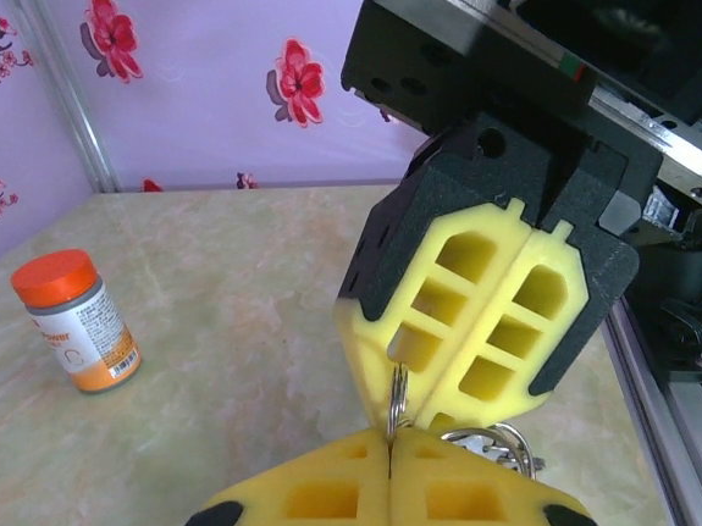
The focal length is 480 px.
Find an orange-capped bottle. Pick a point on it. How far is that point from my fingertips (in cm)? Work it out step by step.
Where the fingertips would meet: at (390, 423), depth ~ 9.5 cm
Orange-capped bottle: at (75, 321), depth ~ 35.1 cm
Ahead = object depth - fingertip depth = 35.1 - 9.5 = 25.6 cm
Right of the fingertips ~ -22.9 cm
Down from the fingertips ~ 0.6 cm
Distance = sqrt(ahead**2 + right**2 + down**2) = sqrt(25.6**2 + (-22.9)**2 + 0.6**2) = 34.4 cm
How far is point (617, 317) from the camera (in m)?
0.400
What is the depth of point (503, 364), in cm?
10.7
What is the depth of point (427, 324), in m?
0.103
